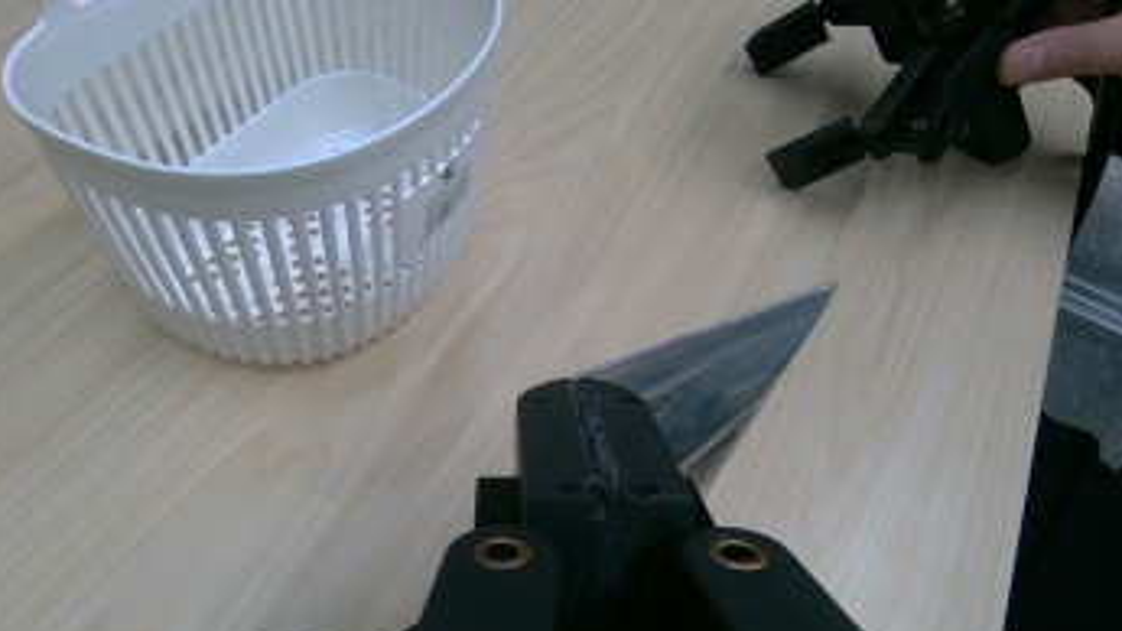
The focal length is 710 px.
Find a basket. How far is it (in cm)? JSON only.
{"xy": [258, 128], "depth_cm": 30.0}
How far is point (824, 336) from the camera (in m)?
0.305
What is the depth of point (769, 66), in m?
0.401
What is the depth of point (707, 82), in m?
0.400
